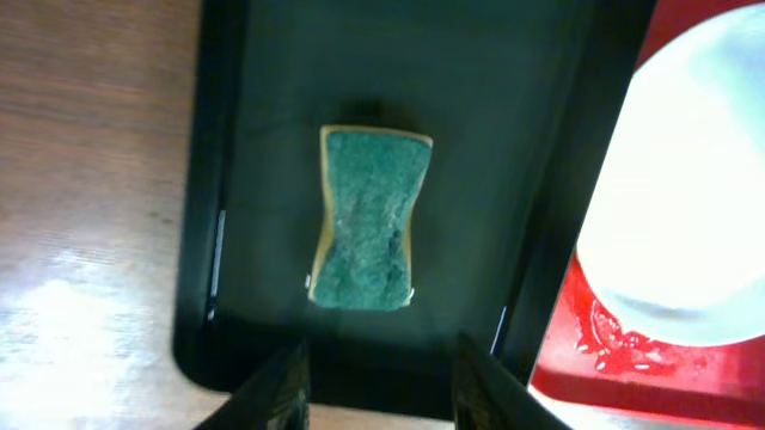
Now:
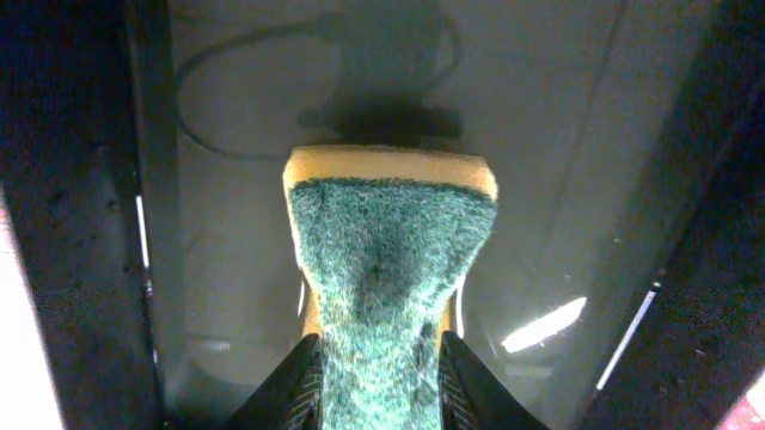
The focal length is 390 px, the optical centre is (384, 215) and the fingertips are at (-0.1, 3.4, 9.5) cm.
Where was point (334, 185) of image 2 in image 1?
[350, 132]
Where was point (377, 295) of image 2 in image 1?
[369, 195]
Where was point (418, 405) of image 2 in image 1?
[391, 282]
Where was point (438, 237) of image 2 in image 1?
[402, 165]
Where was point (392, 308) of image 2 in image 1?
[377, 206]
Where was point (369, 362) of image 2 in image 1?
[363, 242]
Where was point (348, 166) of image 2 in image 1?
[357, 127]
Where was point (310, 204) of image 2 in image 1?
[337, 142]
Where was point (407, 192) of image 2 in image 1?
[387, 135]
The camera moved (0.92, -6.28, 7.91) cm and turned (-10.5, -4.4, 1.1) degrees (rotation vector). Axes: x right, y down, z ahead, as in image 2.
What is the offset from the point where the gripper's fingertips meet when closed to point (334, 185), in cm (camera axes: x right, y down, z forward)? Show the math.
In image 1: (350, 132)
Lens distortion: small
Corrected for the turn = (350, 132) rotated by (10.5, 4.4, -1.1) degrees = (377, 54)
Disparity in y = 54 - 185 = -131 px
Pixels from centre = 54 - 215 = -161 px
Depth = (focal length · move down - pixels from centre · move ahead) / disparity = (390 · (-6.28) - (-161) · 7.91) / (-131) = (-2449.2 - (-1273.51)) / (-131) = -1175.69 / (-131) = 9.0 cm
Right of the camera = (x - centre x) · depth / focal length = (334 - 384) · 9.0 / 390 = -1.2 cm
Down from the camera = (y - centre y) · depth / focal length = (185 - 215) · 9.0 / 390 = -0.7 cm
Offset = (right, down, depth) - fingertips = (-1.2, -0.7, 9.0) - (-0.1, 3.4, 9.5) = (-1.1, -4.1, -0.5) cm
Would the fingertips close on that exact spot? no
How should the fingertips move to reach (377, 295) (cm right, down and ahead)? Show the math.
In image 1: (369, 195)
Lens distortion: small
Corrected for the turn = (369, 195) rotated by (10.5, 4.4, -1.1) degrees = (398, 122)
Disparity in y = 122 - 295 = -173 px
Pixels from centre = 122 - 215 = -93 px
Depth = (focal length · move down - pixels from centre · move ahead) / disparity = (390 · (-6.28) - (-93) · 7.91) / (-173) = (-2449.2 - (-735.63)) / (-173) = -1713.57 / (-173) = 9.9 cm
Right of the camera = (x - centre x) · depth / focal length = (377 - 384) · 9.9 / 390 = -0.2 cm
Down from the camera = (y - centre y) · depth / focal length = (295 - 215) · 9.9 / 390 = 2.0 cm
Offset = (right, down, depth) - fingertips = (-0.2, 2.0, 9.9) - (-0.1, 3.4, 9.5) = (-0.1, -1.4, 0.4) cm
Would the fingertips close on that exact spot? maybe
